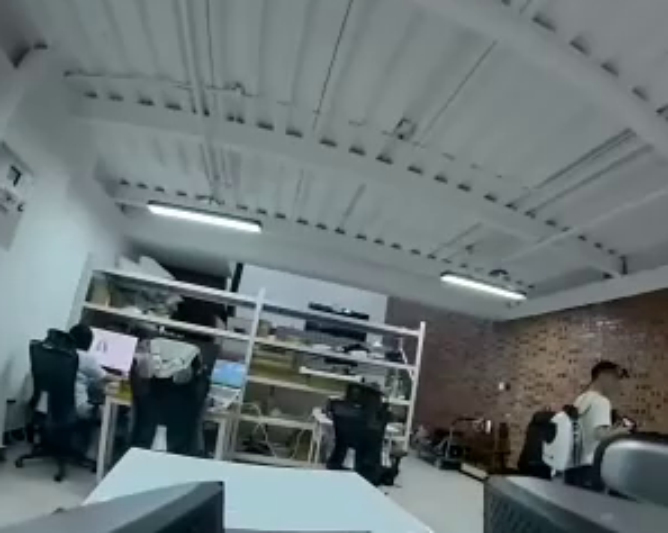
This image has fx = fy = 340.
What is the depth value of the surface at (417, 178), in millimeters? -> 3308
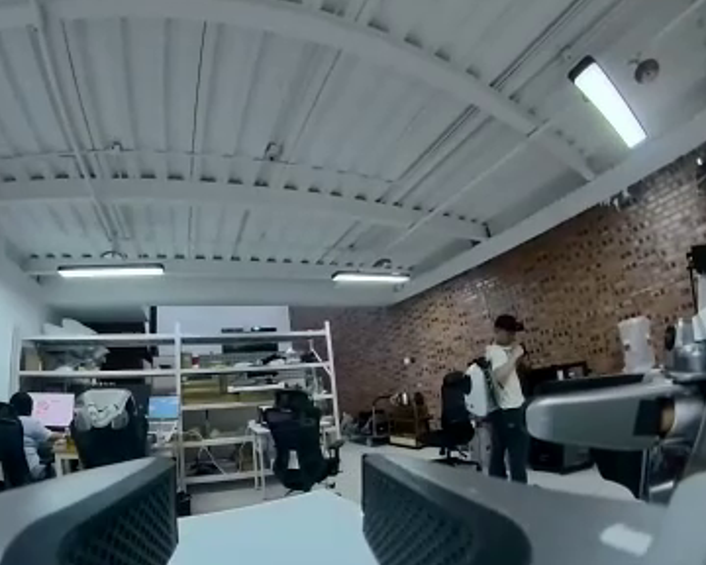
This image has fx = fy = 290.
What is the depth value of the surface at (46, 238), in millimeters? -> 2440
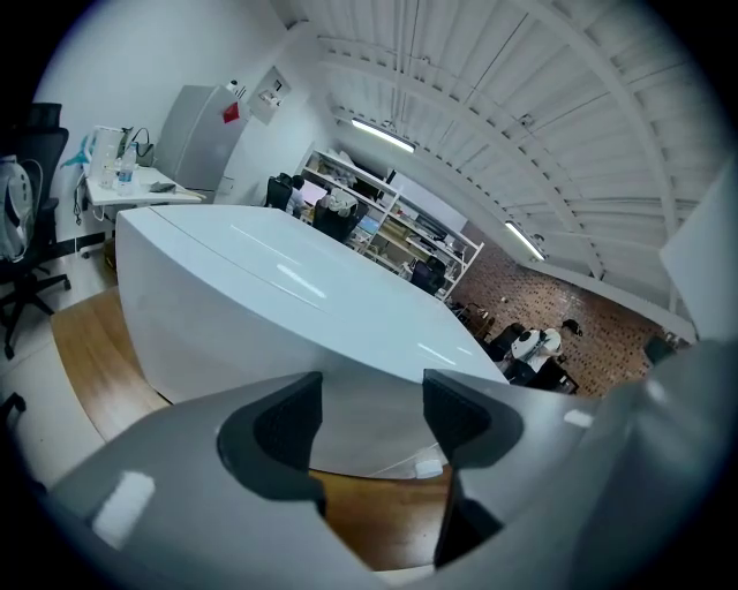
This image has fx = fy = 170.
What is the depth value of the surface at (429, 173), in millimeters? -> 3633
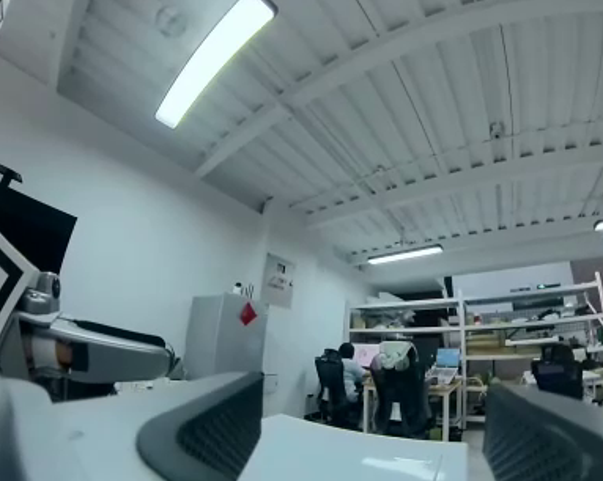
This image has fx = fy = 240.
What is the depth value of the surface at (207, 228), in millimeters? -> 2950
